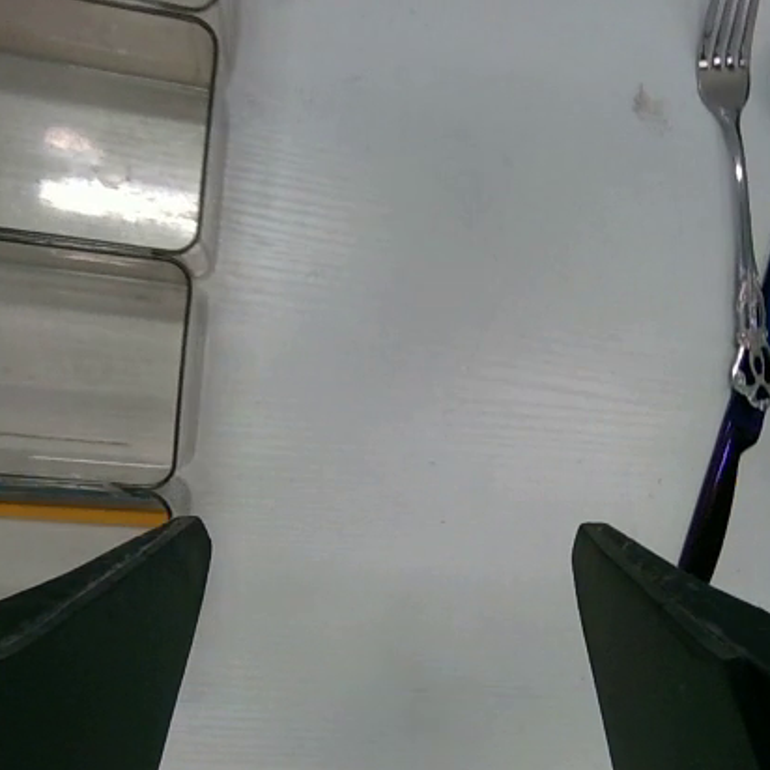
Is the statement 'the silver fork at (729, 25) is to the right of the gripper, as the camera sees it' false or true? Answer in JSON. Answer: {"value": "true"}
With the least rotation, the arm should get the blue knife at (742, 427) off the edge of the image. Should the camera yaw left or right? Answer in JSON. Answer: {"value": "left"}
